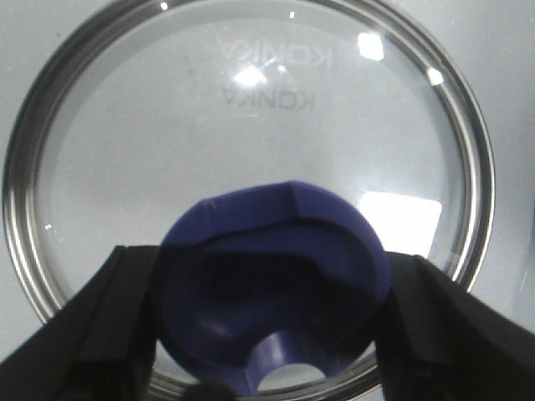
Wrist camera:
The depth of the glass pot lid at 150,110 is 5.8 inches.
